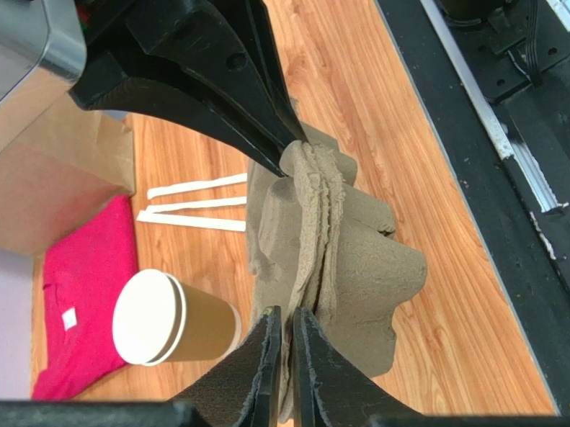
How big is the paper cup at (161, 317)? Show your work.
Actual size: about 12.4 cm
Opposite edges: (113, 317), (239, 317)
Size in pixels = 239 - 113 = 126 px
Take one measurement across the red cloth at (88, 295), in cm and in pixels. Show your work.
Actual size: about 25.2 cm
Opposite edges: (80, 391), (95, 216)
Size in pixels = sqrt((95 - 80)^2 + (391 - 216)^2) = 176 px
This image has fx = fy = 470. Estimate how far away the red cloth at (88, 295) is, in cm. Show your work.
Depth = focal length * actual size / size in pixels = 470 * 25.2 / 176 = 67.3 cm
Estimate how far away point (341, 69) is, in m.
0.495
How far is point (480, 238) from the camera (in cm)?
36.9
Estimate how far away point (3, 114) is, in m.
0.103
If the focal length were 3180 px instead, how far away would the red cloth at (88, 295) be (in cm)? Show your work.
Depth = focal length * actual size / size in pixels = 3180 * 25.2 / 176 = 455.3 cm
